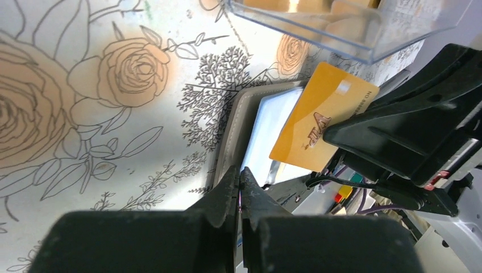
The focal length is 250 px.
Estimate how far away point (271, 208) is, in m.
0.083
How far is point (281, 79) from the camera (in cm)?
16.4
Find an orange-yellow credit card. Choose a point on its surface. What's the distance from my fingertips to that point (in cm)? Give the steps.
Where the fingertips would meet: at (238, 170), depth ~ 14.9 cm
Orange-yellow credit card: at (337, 96), depth ~ 18.2 cm
Forward = object depth - fingertip depth = 18.2 - 14.9 = 3.3 cm
Right of the fingertips ~ 7.3 cm
Down from the fingertips ~ -5.0 cm
Distance = sqrt(forward**2 + right**2 + down**2) = sqrt(3.3**2 + 7.3**2 + (-5.0)**2) = 9.4 cm
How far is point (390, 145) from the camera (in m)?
0.199
